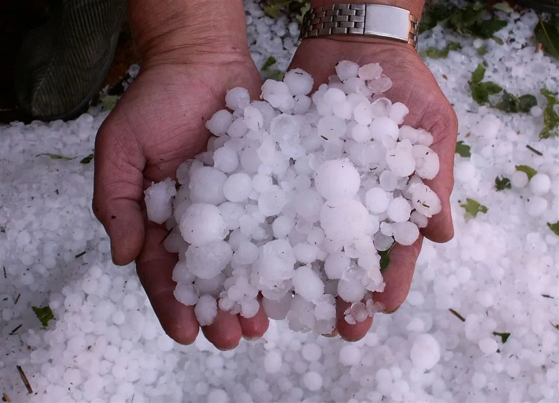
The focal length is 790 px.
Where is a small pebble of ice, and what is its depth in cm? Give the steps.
Location: (160, 200)
Endpoints: (155, 221), (167, 178)
Span in pixels = √((167 - 155)² + (221 - 178)²) = 45 px
Physical span ≈ 2.4 cm
Depth = focal length · physical span / span in pixels = 790 · 2.4 / 45 = 42.1 cm
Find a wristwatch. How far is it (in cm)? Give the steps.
Location: (360, 22)
Endpoints: (303, 19), (416, 24)
Span in pixels = √((416 - 303)² + (24 - 19)²) = 113 px
Physical span ≈ 6.6 cm
Depth = focal length · physical span / span in pixels = 790 · 6.6 / 113 = 46.1 cm
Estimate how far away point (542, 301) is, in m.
0.496
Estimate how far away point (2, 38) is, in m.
0.607
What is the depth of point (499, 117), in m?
0.556
